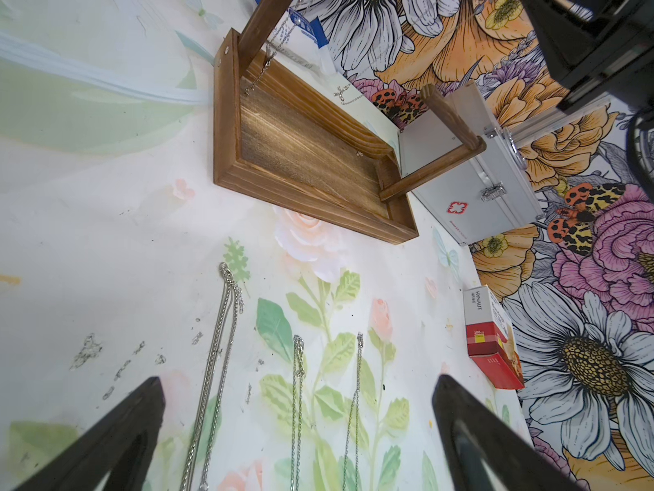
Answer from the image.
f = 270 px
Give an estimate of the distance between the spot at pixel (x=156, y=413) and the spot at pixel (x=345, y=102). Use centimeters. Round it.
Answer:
My estimate is 50 centimeters.
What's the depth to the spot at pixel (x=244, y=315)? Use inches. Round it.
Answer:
8 inches, roughly.
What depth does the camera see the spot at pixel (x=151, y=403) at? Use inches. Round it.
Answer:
3 inches.
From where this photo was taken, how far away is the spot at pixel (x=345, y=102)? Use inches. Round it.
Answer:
It's about 19 inches away.
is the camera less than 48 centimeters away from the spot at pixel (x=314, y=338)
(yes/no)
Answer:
Yes
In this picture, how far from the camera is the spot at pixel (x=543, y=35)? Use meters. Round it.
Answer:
It's roughly 0.24 meters from the lens.
